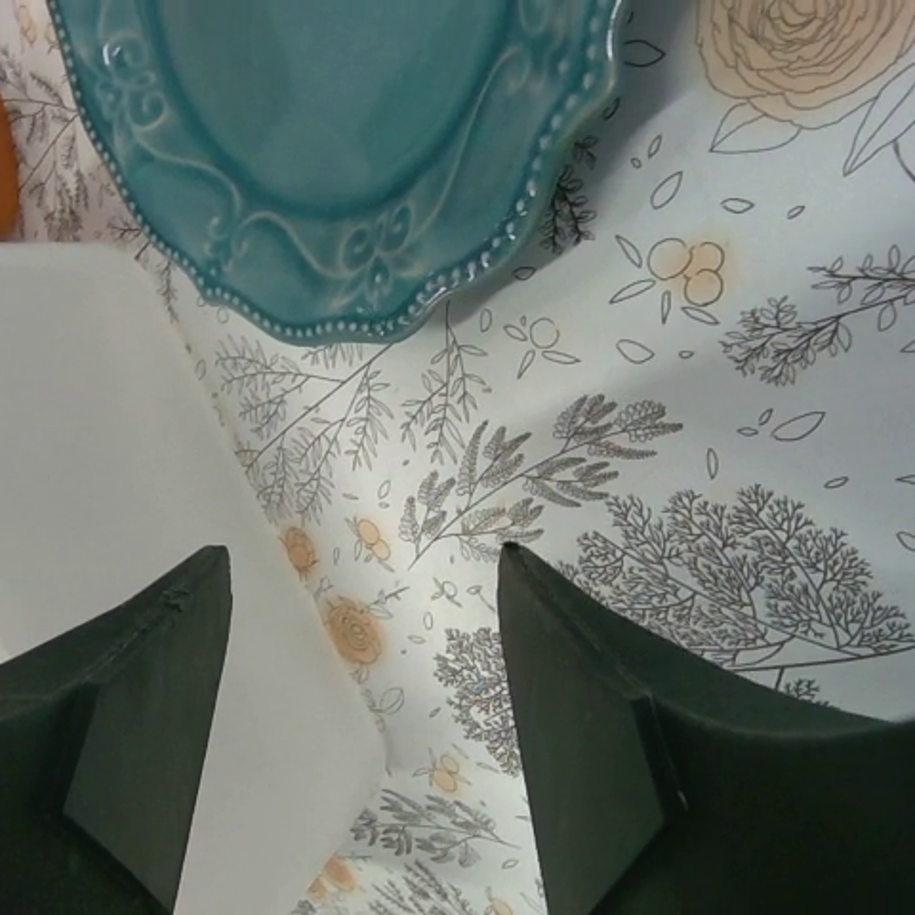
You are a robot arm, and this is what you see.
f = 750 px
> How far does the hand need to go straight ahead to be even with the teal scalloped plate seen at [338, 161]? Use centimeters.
Around 11.2 cm.
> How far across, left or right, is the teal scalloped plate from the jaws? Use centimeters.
0.8 cm left.
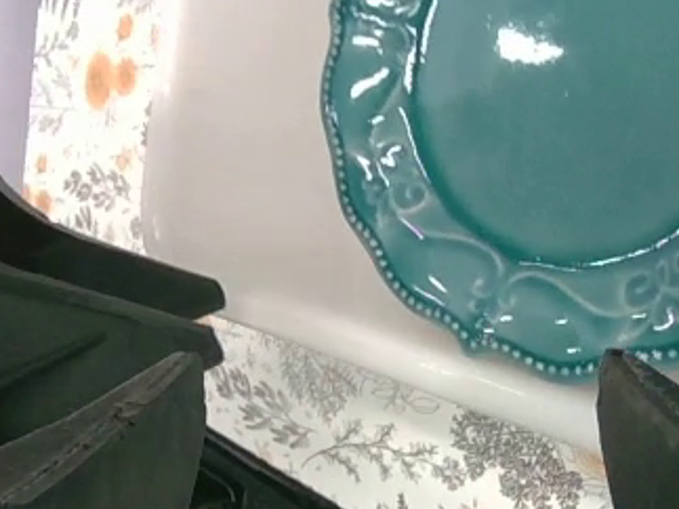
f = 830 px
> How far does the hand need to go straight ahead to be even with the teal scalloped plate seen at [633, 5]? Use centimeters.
Around 14.4 cm.
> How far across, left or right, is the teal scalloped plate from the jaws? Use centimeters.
7.0 cm right.
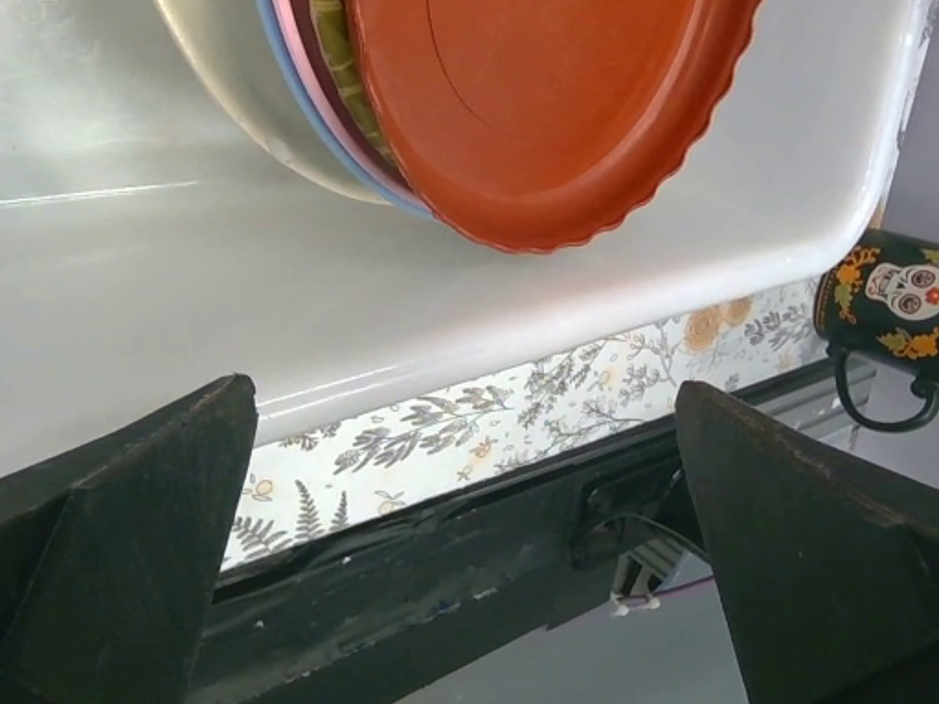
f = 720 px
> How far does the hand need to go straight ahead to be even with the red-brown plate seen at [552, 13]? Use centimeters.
Around 13.1 cm.
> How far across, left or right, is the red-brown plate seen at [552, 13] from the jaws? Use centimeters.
2.6 cm right.
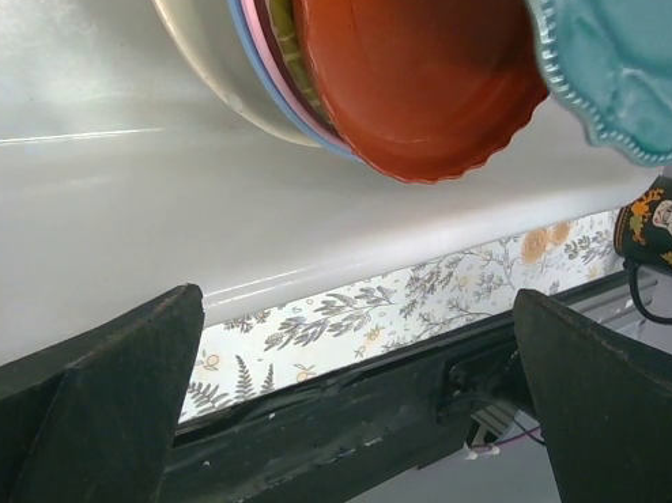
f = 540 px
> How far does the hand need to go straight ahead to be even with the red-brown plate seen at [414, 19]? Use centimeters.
Around 12.4 cm.
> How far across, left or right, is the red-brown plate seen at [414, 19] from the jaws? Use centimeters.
2.2 cm right.
